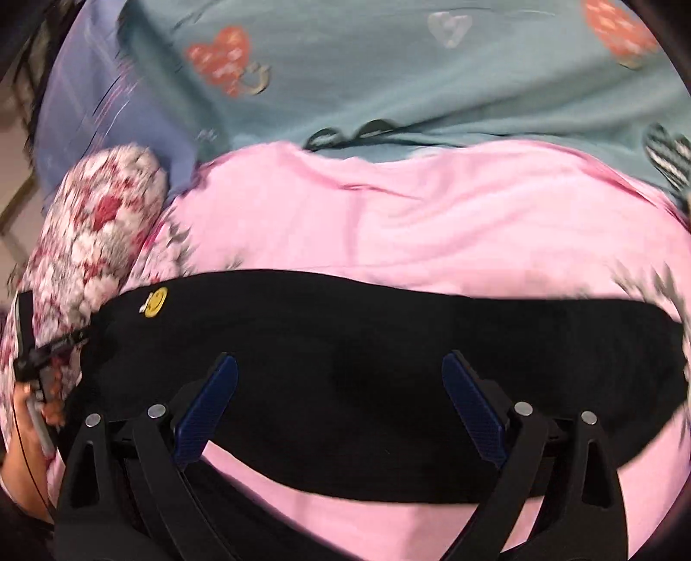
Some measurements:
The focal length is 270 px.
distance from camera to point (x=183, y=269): 31 cm
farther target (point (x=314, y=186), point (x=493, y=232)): Point (x=314, y=186)
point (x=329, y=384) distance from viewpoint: 18 cm
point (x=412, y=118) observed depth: 28 cm
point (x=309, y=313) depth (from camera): 20 cm
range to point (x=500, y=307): 17 cm
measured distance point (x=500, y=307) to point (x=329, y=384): 14 cm
